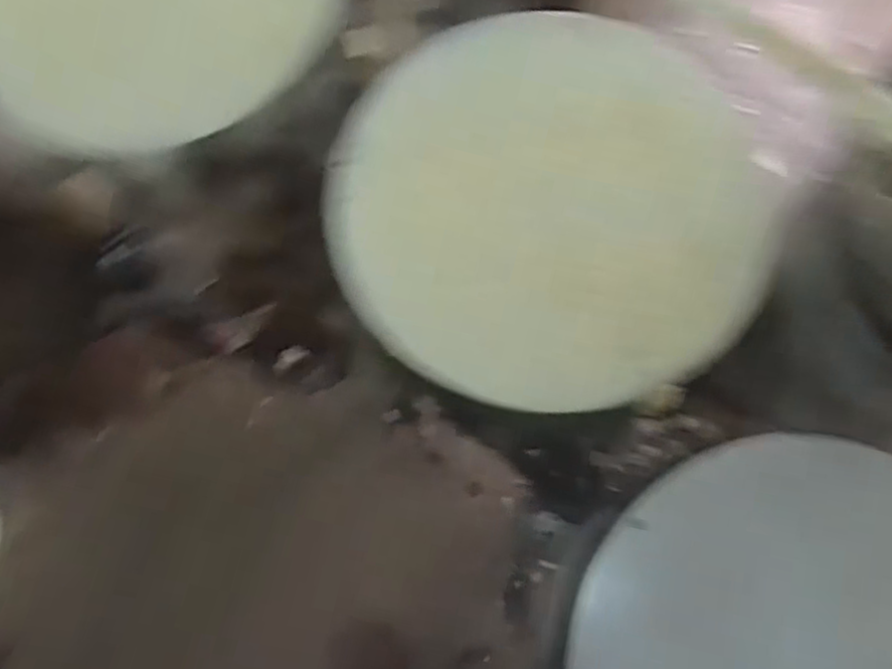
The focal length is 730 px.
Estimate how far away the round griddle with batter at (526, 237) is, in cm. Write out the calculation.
Edges: (322, 212), (785, 212)
Real size ~ 40.8 cm
Size in pixels = 785 - 322 = 463 px
Depth = focal length * real size / size in pixels = 730 * 40.8 / 463 = 64.3 cm
